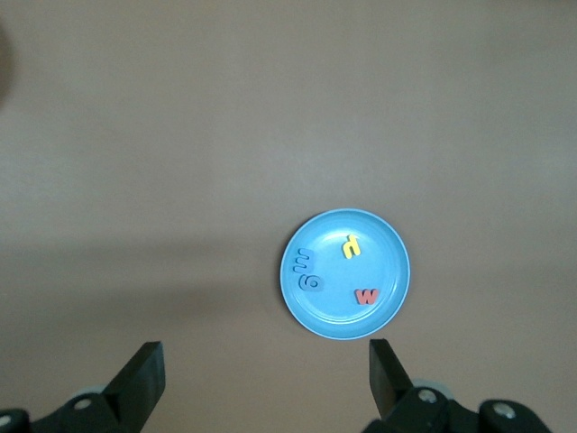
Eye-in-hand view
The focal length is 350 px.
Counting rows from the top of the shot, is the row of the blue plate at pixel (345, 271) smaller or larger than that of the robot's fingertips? smaller
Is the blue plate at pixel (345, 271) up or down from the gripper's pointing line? down
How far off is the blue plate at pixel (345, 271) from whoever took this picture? 543 mm
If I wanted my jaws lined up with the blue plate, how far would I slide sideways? 100 mm to the right
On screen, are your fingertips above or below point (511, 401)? above
